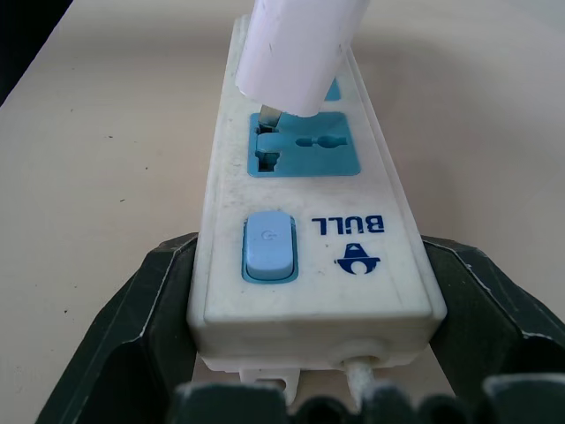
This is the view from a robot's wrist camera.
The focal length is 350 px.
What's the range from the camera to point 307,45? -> 7.6 centimeters
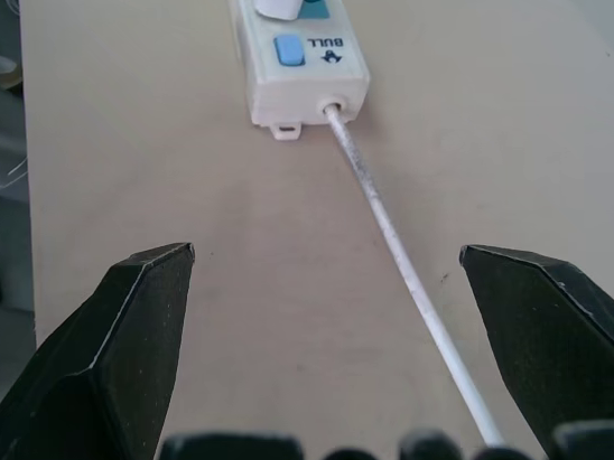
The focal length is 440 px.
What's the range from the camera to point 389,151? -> 24.6 centimeters
